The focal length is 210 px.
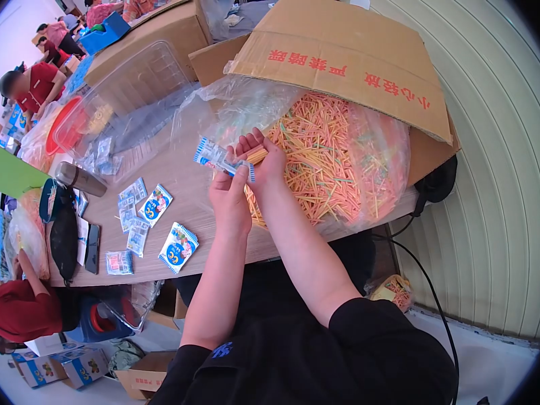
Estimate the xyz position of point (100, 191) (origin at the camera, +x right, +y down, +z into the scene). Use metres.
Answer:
(-0.551, -0.035, 0.512)

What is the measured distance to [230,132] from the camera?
49.1cm

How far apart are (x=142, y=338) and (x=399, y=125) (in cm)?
160.0

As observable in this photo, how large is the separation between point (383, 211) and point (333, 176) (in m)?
0.153

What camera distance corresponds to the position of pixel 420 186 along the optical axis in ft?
1.469

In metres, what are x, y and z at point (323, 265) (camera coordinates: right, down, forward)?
(0.091, 0.105, 0.333)

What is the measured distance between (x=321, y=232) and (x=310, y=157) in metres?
0.170

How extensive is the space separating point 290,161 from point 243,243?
223mm

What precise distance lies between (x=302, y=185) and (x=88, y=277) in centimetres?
71.7

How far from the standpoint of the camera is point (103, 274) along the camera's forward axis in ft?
1.499

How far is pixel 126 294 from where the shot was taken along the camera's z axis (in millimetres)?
762

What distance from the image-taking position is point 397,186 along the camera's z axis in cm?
43.9

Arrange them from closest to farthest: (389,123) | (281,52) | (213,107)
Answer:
(281,52), (389,123), (213,107)

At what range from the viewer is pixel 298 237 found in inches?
13.70

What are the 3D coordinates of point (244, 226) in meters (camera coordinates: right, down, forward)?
(-0.043, 0.040, 0.347)

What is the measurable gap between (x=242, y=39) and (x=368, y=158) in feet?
1.249

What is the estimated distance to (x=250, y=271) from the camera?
555 mm

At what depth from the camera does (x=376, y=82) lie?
0.263m

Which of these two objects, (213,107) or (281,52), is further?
(213,107)

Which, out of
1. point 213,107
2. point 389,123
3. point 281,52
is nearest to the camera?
point 281,52

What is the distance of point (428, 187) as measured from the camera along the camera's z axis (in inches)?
17.44

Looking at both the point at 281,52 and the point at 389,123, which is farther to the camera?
the point at 389,123
